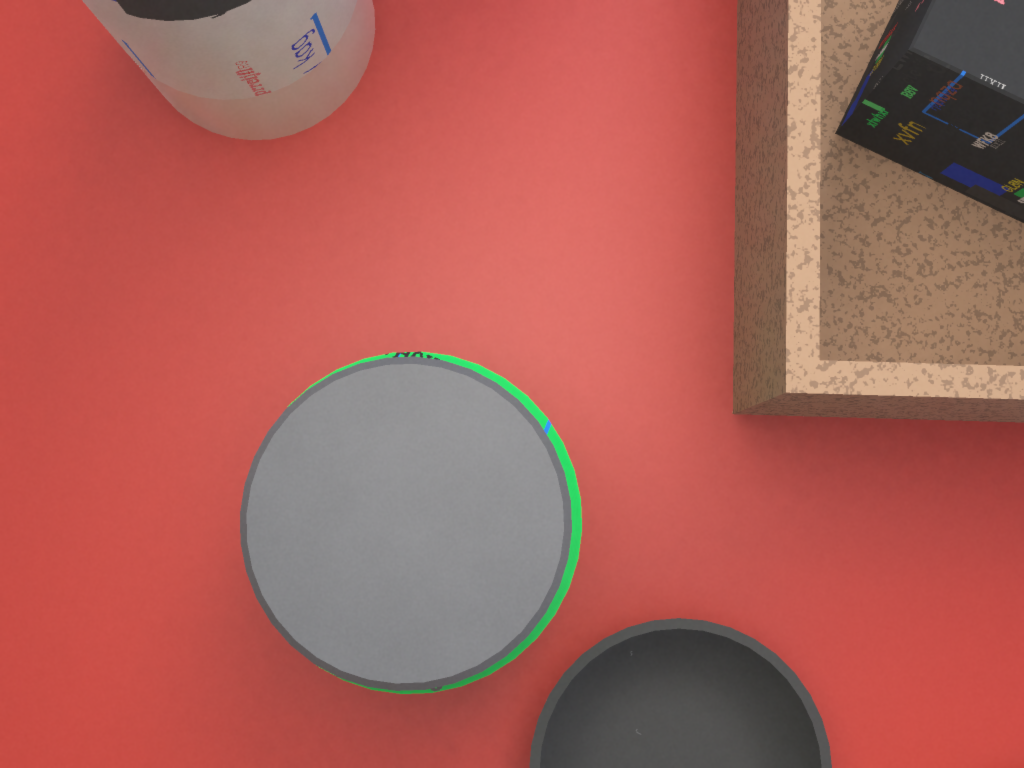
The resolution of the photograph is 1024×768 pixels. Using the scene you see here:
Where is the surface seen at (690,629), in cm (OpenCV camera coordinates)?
(5.2, 7.1, 35.7)

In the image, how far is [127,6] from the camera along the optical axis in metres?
0.292

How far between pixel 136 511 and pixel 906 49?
0.859 feet

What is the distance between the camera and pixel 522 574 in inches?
11.40

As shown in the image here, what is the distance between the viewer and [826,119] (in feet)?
1.293

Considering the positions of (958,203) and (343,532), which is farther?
(958,203)

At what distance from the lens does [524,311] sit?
0.391 m

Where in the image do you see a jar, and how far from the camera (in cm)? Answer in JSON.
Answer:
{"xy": [411, 522], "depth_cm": 29.1}

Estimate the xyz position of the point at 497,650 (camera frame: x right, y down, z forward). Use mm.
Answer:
(-3, 62, 288)

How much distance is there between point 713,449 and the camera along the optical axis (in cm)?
38.7

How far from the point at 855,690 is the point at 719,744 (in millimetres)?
46

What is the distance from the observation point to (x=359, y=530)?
0.290 m

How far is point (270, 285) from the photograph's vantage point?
1.285 feet

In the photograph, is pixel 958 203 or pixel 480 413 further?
pixel 958 203

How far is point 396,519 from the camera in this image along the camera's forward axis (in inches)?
11.44

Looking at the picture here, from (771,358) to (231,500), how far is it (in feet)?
0.563

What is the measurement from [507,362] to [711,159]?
0.093 metres
